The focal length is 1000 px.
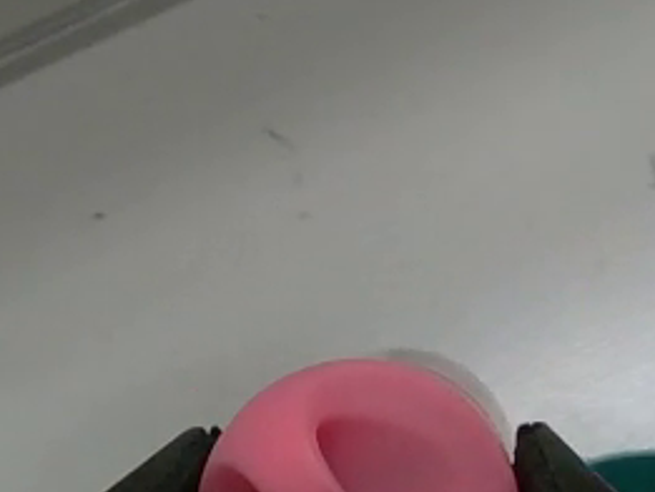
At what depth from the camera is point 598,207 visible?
483mm

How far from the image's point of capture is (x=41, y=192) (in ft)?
1.878

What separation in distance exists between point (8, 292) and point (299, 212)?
16.5 centimetres

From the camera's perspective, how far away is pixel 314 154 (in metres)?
0.538

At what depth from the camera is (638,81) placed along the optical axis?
1.670 feet

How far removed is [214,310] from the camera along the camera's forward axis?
0.510 m

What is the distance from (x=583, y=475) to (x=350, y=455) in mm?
30

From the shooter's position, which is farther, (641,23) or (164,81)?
(164,81)

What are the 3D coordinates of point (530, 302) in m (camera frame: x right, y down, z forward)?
(0.098, 0.027, 0.470)

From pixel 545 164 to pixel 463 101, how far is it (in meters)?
0.060

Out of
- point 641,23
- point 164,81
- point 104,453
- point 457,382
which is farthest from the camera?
point 164,81

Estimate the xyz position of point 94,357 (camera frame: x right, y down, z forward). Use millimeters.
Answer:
(-119, 58, 516)

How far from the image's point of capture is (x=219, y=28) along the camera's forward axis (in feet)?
1.948

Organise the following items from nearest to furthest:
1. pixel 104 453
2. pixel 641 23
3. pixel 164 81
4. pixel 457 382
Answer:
pixel 457 382
pixel 104 453
pixel 641 23
pixel 164 81

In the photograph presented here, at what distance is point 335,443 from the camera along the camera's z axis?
12.7cm

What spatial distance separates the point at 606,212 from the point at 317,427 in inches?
15.06

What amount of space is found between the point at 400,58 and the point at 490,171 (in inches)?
3.55

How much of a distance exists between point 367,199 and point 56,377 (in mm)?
184

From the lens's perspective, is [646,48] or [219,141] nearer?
[646,48]

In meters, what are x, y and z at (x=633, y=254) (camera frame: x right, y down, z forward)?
(0.147, 0.004, 0.467)

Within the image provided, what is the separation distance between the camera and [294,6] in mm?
588

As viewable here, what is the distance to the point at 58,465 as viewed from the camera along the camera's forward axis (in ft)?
1.619

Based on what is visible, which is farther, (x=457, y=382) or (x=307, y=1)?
(x=307, y=1)
